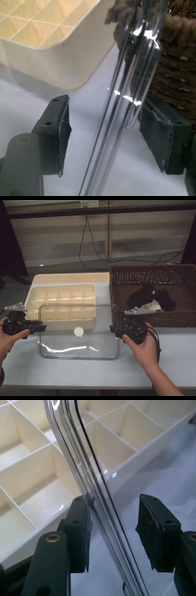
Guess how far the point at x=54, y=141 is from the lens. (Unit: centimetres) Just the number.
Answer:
6.9
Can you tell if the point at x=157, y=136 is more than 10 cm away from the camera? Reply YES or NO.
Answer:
NO
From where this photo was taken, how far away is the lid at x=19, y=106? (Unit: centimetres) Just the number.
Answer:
21.7
